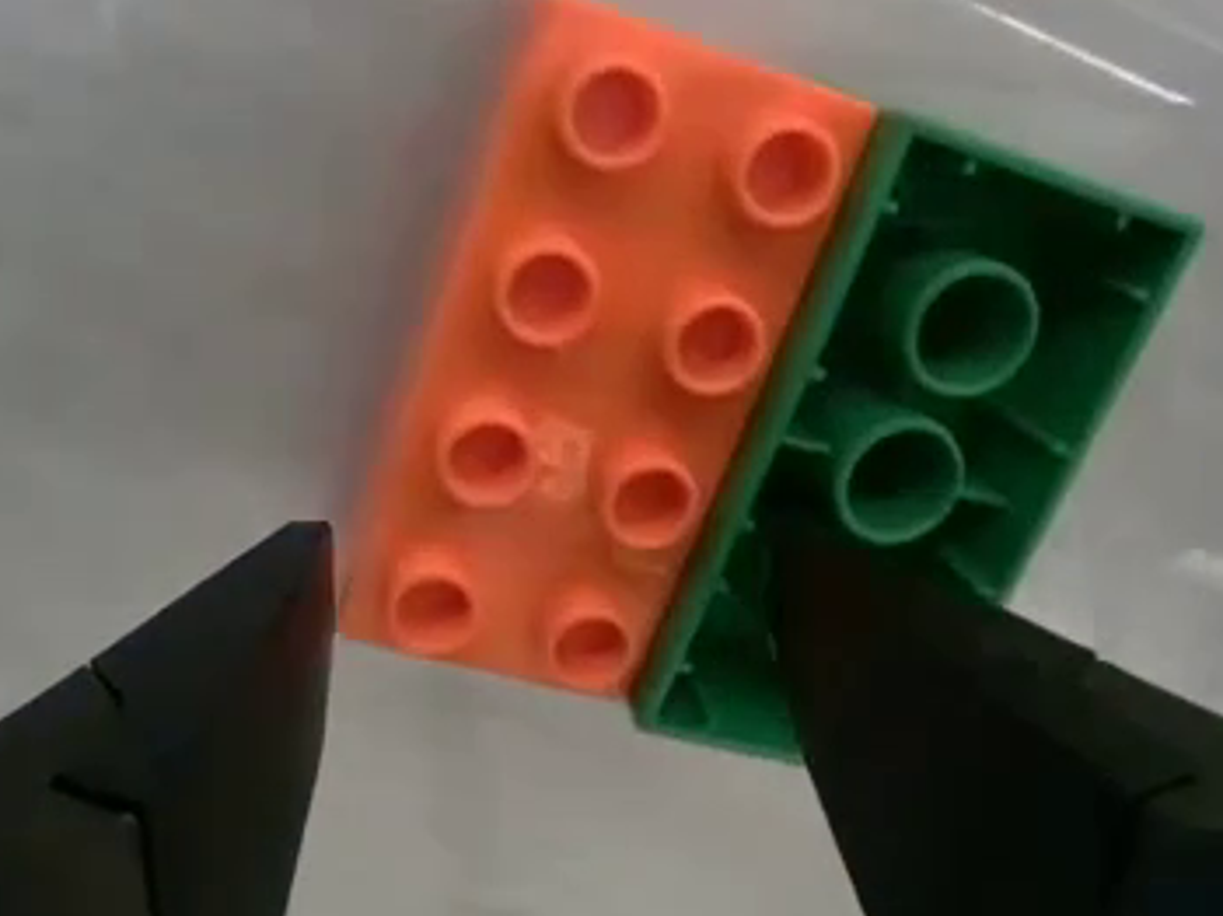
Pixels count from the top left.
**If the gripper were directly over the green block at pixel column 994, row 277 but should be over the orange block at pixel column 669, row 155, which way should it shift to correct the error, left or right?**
left

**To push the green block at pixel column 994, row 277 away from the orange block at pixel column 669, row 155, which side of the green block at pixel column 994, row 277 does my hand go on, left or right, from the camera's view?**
left

